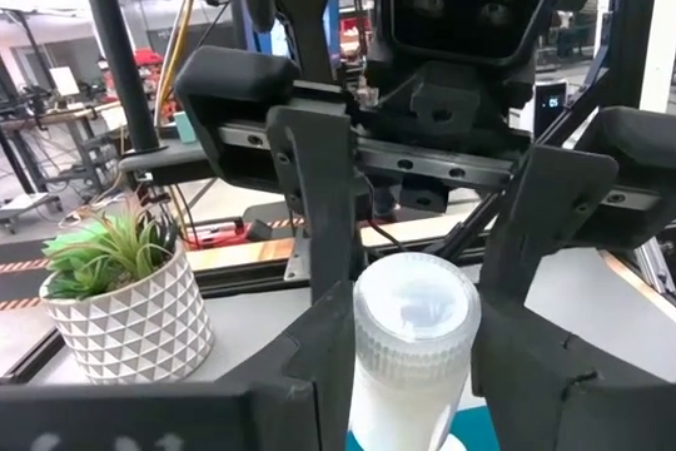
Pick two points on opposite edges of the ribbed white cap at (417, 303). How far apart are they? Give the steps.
Actual span ≈ 3.2 cm
Opposite edges: (417, 253), (417, 385)
Span in pixels = 385 - 253 = 132 px
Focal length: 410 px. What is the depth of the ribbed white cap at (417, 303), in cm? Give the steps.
Depth = focal length × actual span / span in pixels = 410 × 3.2 / 132 = 9.9 cm
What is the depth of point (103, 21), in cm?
69.9
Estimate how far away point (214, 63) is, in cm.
13.6
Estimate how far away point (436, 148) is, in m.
0.152
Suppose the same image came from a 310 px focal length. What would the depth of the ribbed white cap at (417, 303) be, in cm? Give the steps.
Depth = focal length × actual span / span in pixels = 310 × 3.2 / 132 = 7.5 cm
